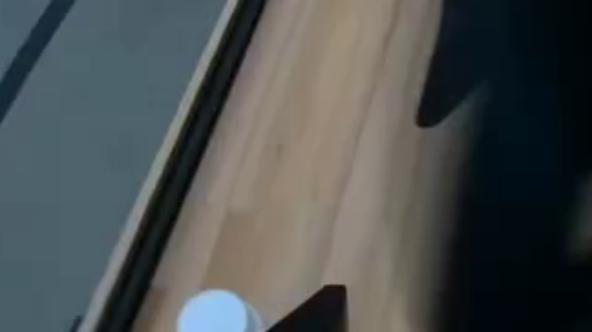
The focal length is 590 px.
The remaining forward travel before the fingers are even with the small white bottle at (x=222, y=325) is 21.9 cm.
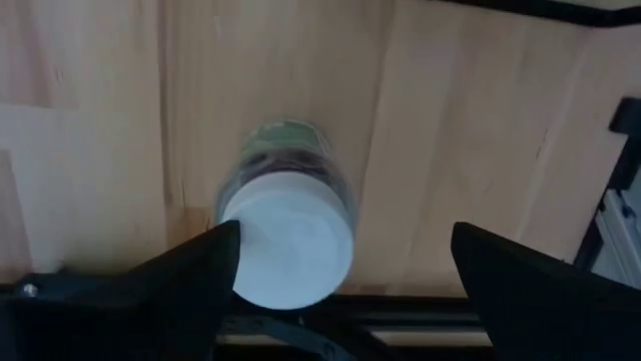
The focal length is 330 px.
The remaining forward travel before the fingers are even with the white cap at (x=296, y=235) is 0.7 cm.
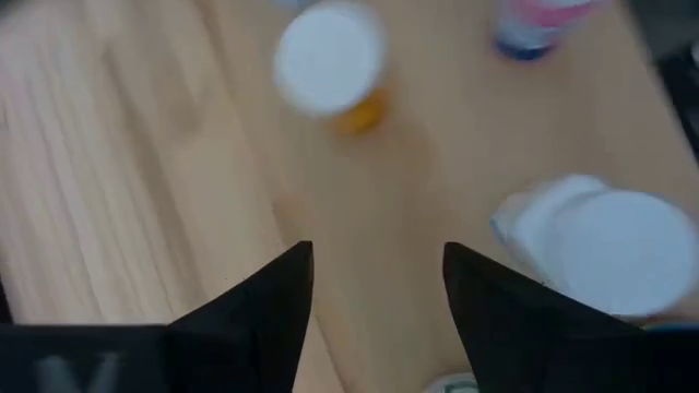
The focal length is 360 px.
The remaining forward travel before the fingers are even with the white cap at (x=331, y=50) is 6.5 cm.
